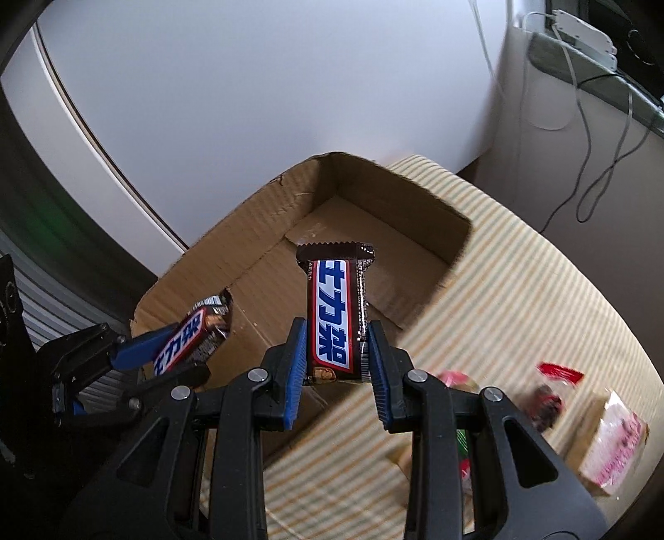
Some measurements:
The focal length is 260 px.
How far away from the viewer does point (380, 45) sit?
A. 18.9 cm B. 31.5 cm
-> A
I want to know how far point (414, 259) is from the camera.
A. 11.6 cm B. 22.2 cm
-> B
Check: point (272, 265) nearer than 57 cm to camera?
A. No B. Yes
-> B
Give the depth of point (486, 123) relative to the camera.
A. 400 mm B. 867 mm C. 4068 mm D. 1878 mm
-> A
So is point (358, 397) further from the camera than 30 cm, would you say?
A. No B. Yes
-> A
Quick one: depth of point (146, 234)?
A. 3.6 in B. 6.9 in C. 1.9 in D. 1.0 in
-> B
